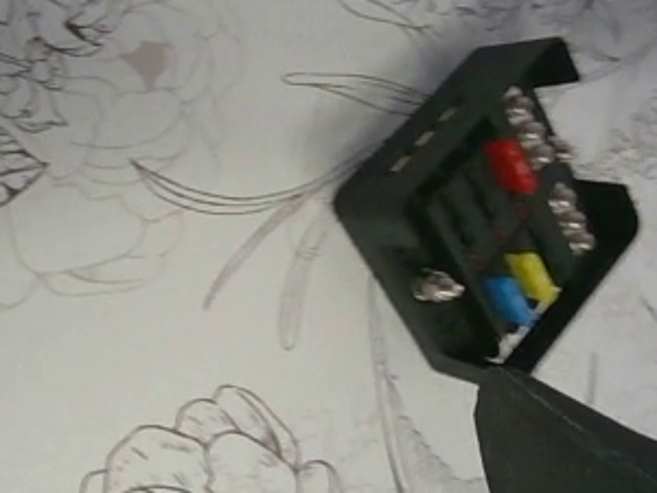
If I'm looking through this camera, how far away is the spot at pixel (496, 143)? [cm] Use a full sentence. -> Seen from the camera, the spot at pixel (496, 143) lies at a depth of 27.9 centimeters.
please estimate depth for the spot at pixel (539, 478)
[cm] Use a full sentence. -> Seen from the camera, the spot at pixel (539, 478) lies at a depth of 12.3 centimeters.
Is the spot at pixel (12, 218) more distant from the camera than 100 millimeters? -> yes
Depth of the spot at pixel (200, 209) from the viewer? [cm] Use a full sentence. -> The camera sees the spot at pixel (200, 209) at a depth of 24.8 centimeters.
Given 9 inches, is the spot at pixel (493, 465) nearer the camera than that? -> yes
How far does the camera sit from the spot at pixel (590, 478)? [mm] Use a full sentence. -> Measured from the camera, the spot at pixel (590, 478) is 106 millimeters away.
